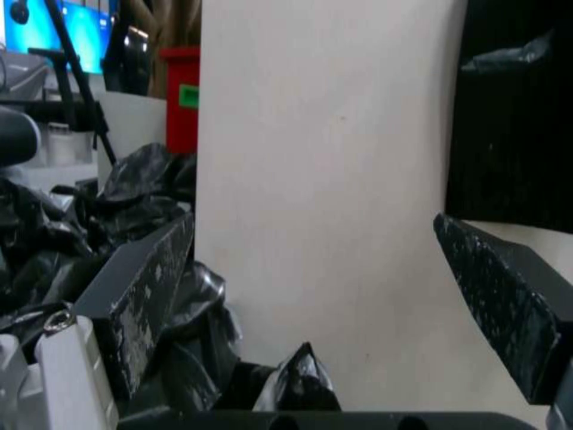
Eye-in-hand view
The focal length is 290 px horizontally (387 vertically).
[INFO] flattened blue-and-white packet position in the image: not found
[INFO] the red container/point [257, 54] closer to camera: point [257, 54]
